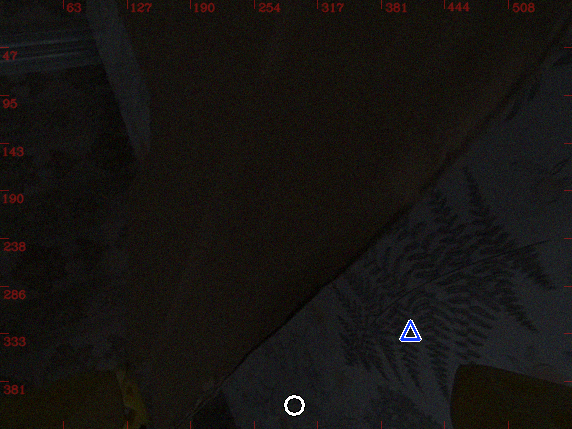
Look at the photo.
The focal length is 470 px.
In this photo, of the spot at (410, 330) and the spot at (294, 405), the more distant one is the spot at (294, 405).
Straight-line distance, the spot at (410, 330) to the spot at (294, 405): 7 in.
